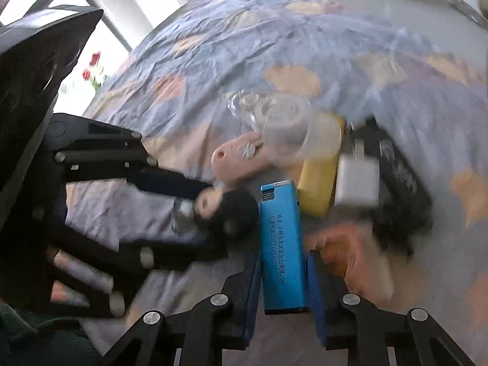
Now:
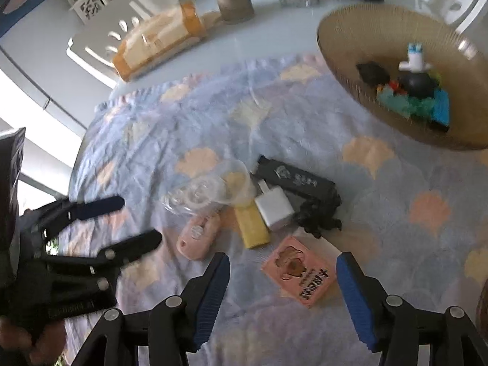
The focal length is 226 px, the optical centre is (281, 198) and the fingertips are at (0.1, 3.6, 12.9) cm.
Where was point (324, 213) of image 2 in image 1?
[406, 230]
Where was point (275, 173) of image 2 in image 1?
[378, 146]
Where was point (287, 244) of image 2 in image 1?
[344, 237]
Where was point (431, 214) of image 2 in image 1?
[486, 303]
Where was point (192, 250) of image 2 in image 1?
[226, 167]
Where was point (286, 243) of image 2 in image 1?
[345, 235]
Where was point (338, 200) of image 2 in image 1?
[427, 226]
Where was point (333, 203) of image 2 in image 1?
[420, 225]
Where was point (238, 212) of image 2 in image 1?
[310, 157]
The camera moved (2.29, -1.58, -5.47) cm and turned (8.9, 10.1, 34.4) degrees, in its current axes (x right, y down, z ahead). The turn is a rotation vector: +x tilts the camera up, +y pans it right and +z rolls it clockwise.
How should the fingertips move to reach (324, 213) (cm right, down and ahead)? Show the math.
Match in image 1: (406, 230)
Lens distortion: too large to triangulate
Depth ≈ 19.5 cm
Right of the camera = (x - centre x) * depth / focal length = (324 - 281) * 19.5 / 226 = 3.7 cm
Down from the camera = (y - centre y) * depth / focal length = (213 - 198) * 19.5 / 226 = 1.3 cm
Offset = (right, down, depth) - fingertips = (3.7, 1.3, 19.5) - (0.1, 3.6, 12.9) = (3.6, -2.3, 6.6) cm
Would the fingertips close on that exact spot? no
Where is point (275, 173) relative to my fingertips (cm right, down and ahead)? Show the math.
Match in image 1: (378, 146)
Lens distortion: too large to triangulate
Depth ≈ 21.7 cm
Right of the camera = (x - centre x) * depth / focal length = (275 - 281) * 21.7 / 226 = -0.6 cm
Down from the camera = (y - centre y) * depth / focal length = (173 - 198) * 21.7 / 226 = -2.4 cm
Offset = (right, down, depth) - fingertips = (-0.6, -2.4, 21.7) - (0.1, 3.6, 12.9) = (-0.7, -6.0, 8.8) cm
Would the fingertips close on that exact spot? no
